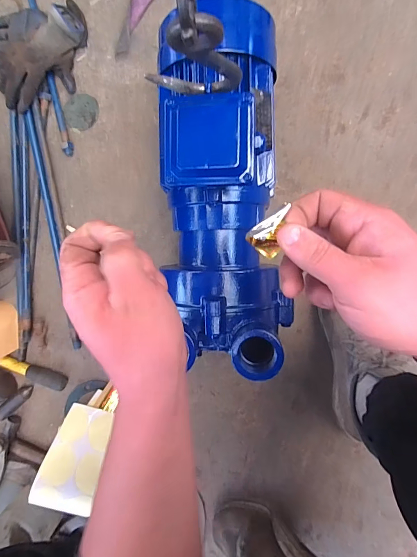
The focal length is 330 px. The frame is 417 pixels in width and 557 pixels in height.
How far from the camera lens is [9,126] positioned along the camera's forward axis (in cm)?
63.7

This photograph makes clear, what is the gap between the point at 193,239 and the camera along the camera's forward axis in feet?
1.64

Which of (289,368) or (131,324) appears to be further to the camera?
(289,368)

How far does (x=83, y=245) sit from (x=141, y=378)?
0.11 m

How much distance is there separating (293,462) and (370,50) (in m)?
0.78

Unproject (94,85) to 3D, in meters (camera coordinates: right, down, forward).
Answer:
(-0.237, -0.400, 0.623)

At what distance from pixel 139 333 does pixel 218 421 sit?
52.6cm

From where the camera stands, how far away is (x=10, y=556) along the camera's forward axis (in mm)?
385

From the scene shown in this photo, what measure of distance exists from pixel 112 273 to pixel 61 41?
0.65 metres

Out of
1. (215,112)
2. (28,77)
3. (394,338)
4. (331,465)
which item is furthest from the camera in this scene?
(331,465)

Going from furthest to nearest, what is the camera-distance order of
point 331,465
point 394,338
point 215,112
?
point 331,465 > point 215,112 > point 394,338

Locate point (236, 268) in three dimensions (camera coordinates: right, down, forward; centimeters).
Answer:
(3.9, -1.8, 48.7)

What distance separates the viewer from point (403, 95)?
57.2cm

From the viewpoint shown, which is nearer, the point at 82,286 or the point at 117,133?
the point at 82,286

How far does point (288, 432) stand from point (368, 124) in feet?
1.95

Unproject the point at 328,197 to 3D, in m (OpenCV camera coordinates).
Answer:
(0.087, -0.061, 0.240)

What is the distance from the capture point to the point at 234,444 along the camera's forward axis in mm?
683

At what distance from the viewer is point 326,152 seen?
1.963ft

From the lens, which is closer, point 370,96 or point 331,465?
point 370,96

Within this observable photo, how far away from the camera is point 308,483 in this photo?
676 mm

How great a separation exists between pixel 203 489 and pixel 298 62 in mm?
841

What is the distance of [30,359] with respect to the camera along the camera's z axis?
69.2 cm

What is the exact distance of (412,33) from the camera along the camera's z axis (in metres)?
0.56
